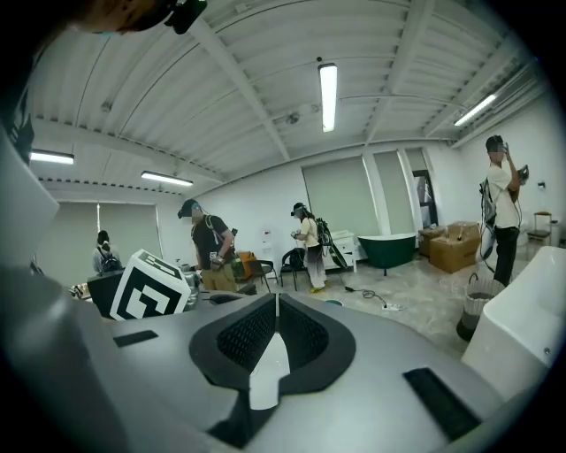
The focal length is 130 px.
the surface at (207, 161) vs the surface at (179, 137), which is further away The surface at (207, 161).
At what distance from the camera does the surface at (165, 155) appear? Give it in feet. 5.9 ft.
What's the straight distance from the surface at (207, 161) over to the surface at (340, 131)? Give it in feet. 9.5 ft.
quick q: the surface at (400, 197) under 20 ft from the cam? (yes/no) Yes.
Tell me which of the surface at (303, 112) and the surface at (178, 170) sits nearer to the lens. The surface at (303, 112).
